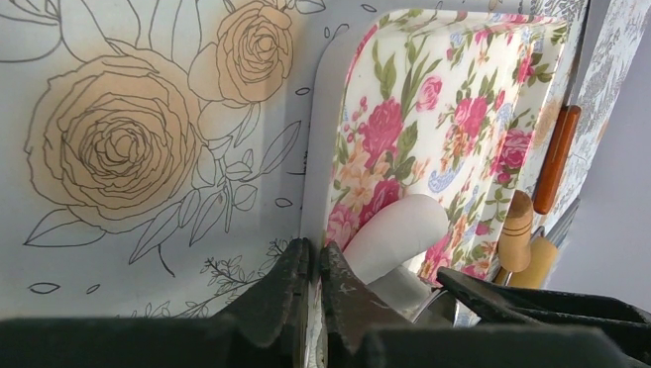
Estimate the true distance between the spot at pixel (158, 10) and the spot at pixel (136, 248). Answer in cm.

Roughly 6 centimetres

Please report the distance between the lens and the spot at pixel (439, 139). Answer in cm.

Roughly 21 centimetres

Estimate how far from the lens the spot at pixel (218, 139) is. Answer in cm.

Roughly 11 centimetres

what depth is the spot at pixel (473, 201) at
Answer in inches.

Roughly 11 inches

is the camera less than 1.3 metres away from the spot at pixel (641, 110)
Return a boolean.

True

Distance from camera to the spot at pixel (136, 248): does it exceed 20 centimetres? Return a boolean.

False

